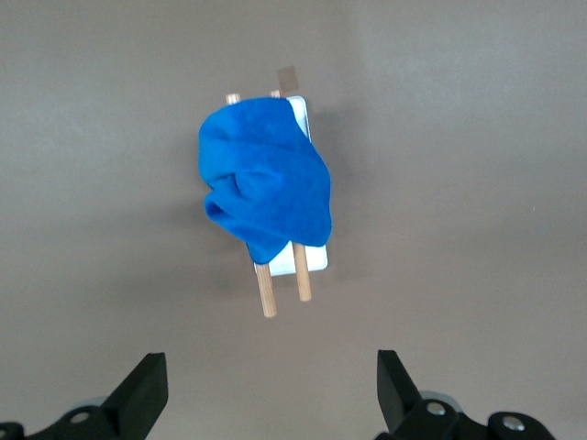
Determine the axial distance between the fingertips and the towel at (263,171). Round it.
About 19 cm
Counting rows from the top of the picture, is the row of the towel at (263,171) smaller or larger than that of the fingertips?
Smaller
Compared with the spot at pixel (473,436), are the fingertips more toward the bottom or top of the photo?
Top
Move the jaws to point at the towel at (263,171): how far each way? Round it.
2 cm to the left / 10 cm up
